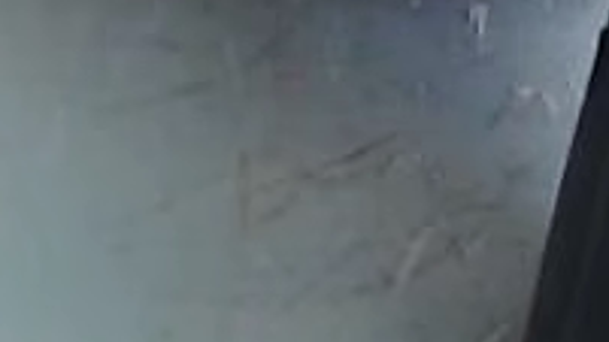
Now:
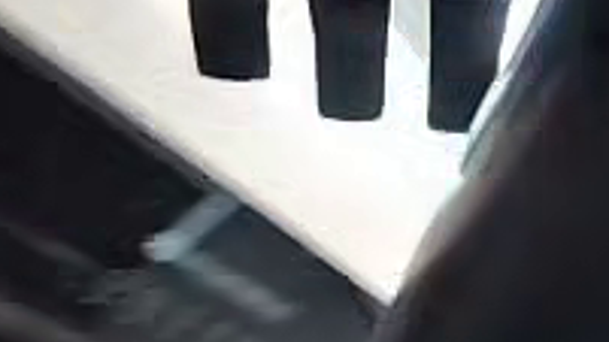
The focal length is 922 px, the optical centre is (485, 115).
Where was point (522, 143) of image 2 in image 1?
on the gripper
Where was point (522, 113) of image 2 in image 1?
on the gripper
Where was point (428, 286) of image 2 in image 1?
on the gripper
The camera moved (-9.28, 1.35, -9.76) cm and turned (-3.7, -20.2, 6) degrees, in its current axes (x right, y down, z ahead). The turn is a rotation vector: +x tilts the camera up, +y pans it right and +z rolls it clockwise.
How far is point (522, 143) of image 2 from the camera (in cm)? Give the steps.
Match in image 1: it moves with the camera, so can't triangulate
Estimated depth ≈ 6.4 cm
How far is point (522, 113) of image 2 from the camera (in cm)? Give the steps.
Match in image 1: it moves with the camera, so can't triangulate
Estimated depth ≈ 6.5 cm
